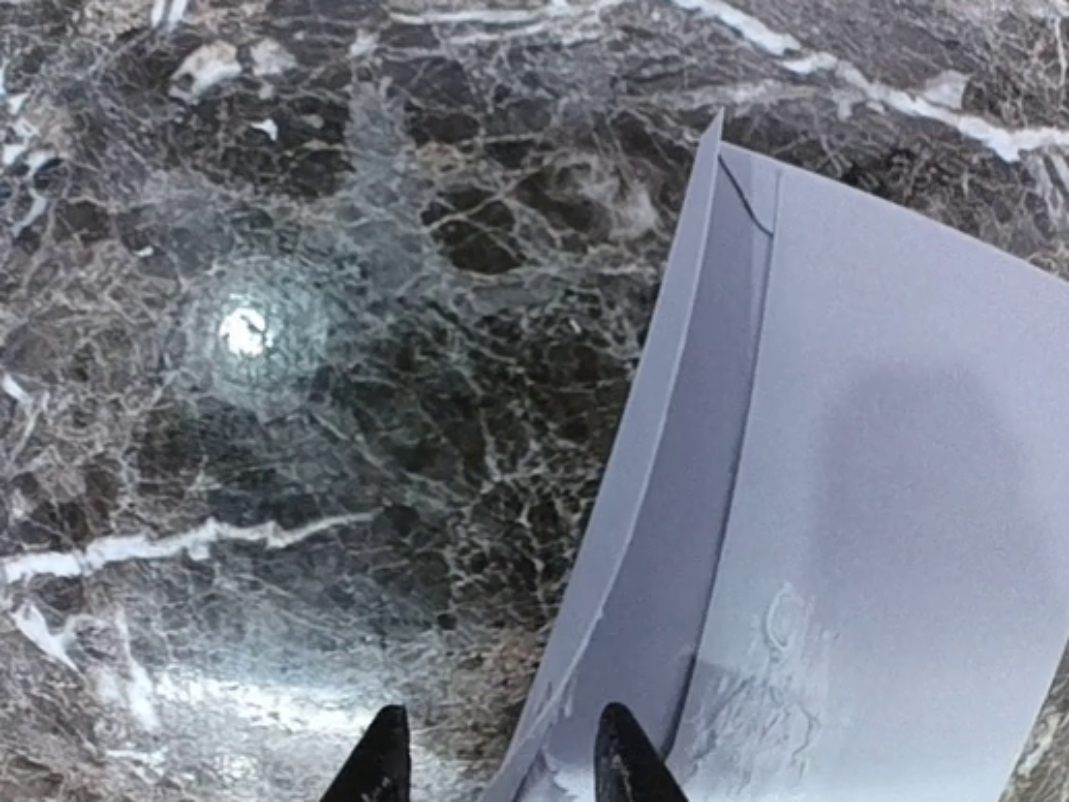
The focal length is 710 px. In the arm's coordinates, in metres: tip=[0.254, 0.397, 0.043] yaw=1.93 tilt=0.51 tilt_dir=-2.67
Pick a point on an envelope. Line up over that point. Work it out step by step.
Envelope: pixel (830, 579)
Spot straight below the gripper: (513, 670)
Offset right in the image ≈ 0.058 m
Offset up in the image ≈ 0.016 m
Image right, in the arm's axes = (cos(yaw), sin(yaw)) = (cos(1.93), sin(1.93)) = (-0.352, 0.936)
Image up, in the arm's axes = (-sin(yaw), cos(yaw)) = (-0.936, -0.352)
Move = offset right × image right + offset up × image up = 0.058 × (-0.352, 0.936) + 0.016 × (-0.936, -0.352) = (-0.035, 0.049) m
Target = tip + move = (0.254, 0.397) + (-0.035, 0.049) = (0.219, 0.446) m
Length of the move = √((-0.035)² + 0.049²) = 0.060 m
Lined up to begin with (within 0.02 m)? 0.060 ≥ 0.02, so no
